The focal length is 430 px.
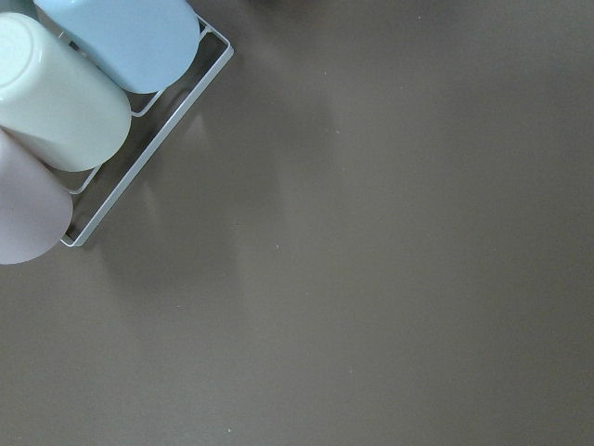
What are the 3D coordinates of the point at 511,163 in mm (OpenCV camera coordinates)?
(177, -52, 356)

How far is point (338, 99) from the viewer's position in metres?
0.371

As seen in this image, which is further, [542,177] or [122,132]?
[542,177]

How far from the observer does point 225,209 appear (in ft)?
1.244

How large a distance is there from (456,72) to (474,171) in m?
0.084

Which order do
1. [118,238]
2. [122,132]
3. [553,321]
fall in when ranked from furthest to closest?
[118,238] → [553,321] → [122,132]

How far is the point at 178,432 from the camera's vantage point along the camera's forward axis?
0.380 m

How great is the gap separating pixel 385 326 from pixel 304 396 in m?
0.092

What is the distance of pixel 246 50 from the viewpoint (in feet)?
1.243

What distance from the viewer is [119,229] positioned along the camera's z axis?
38.8 centimetres

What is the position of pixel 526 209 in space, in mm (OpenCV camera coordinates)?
(189, -13, 355)

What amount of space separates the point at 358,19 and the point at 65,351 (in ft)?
1.291

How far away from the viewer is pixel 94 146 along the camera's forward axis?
28.6cm

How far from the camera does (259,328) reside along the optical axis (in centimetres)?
37.5

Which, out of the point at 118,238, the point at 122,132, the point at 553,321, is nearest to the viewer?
the point at 122,132

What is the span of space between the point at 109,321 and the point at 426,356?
27.9cm

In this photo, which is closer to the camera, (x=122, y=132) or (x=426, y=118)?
(x=122, y=132)

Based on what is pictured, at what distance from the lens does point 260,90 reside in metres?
0.377

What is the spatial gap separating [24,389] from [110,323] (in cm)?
10.4

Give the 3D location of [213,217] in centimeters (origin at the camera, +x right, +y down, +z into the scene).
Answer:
(-7.3, -0.7, 38.0)

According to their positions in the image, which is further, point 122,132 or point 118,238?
point 118,238

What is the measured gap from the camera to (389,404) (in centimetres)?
36.3

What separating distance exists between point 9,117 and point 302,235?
0.729ft
